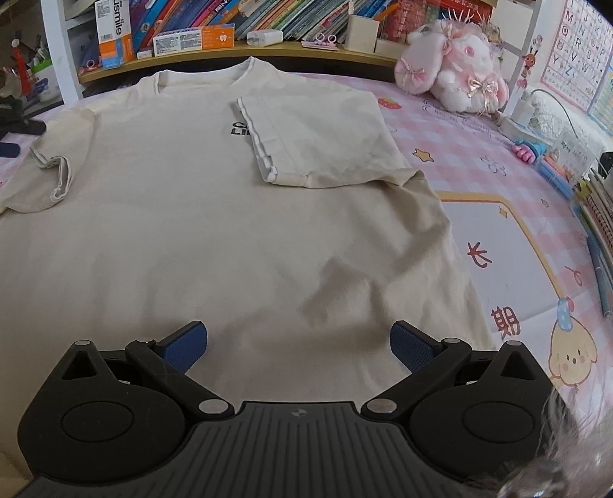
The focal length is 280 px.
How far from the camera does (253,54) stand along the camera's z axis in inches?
15.53

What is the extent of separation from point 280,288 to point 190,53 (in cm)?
44.8

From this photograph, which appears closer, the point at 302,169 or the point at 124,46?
the point at 302,169

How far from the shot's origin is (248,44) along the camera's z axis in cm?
39.9

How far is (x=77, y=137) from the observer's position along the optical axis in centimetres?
27.3

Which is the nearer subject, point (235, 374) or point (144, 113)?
point (235, 374)

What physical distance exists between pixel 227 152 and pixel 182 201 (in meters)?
0.07

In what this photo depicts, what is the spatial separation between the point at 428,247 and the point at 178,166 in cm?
21.6

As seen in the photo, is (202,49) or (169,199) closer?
(169,199)

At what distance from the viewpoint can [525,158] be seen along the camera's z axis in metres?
0.33

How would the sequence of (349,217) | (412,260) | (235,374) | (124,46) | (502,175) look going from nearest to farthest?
1. (235,374)
2. (412,260)
3. (349,217)
4. (502,175)
5. (124,46)

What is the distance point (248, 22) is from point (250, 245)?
1.551 ft

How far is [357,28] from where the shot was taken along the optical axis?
15.05 inches

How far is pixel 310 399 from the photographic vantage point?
13.3cm

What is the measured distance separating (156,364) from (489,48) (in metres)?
0.59

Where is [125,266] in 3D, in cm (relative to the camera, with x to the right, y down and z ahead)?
(-11.7, 0.8, 17.0)

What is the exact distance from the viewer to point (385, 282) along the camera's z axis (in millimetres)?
164

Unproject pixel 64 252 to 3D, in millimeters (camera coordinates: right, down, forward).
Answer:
(-182, -2, 171)

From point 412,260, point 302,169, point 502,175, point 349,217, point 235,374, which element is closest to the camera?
point 235,374

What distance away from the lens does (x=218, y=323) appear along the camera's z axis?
0.503 feet

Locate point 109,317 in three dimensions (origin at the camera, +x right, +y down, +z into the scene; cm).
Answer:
(-11.6, 3.9, 14.7)

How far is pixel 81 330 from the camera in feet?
0.46

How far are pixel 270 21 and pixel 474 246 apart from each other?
0.50 metres
